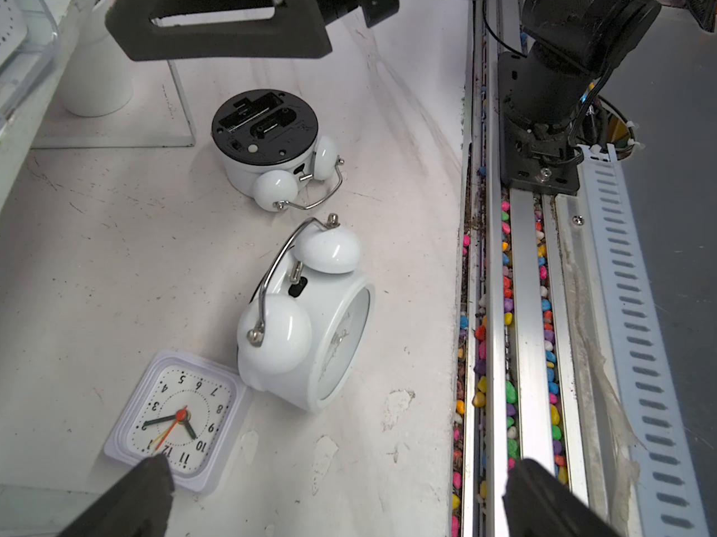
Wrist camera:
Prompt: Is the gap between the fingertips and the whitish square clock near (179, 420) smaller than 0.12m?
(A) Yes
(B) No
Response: (B)

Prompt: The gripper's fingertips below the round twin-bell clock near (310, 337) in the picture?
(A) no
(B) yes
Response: (B)

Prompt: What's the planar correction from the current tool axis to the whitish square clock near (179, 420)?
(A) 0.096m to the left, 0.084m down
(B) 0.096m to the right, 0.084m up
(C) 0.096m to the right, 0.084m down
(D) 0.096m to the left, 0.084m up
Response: (A)

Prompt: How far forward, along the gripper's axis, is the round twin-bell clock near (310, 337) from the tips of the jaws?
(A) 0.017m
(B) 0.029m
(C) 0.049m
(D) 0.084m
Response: (D)

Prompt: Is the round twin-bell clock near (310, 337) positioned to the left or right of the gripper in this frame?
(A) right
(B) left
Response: (B)

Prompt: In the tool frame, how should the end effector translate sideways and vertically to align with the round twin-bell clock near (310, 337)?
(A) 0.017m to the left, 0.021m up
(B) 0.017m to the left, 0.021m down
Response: (B)

